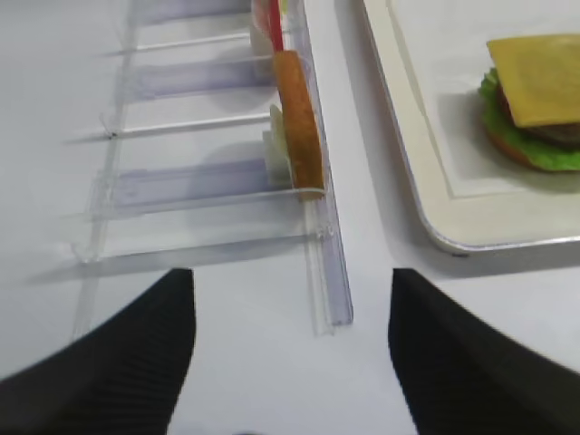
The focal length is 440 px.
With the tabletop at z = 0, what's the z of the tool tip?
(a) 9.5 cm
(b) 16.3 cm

(b)

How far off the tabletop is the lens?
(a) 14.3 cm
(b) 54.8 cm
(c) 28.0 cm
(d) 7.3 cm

(c)

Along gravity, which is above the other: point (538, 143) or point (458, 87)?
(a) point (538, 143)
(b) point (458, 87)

(a)

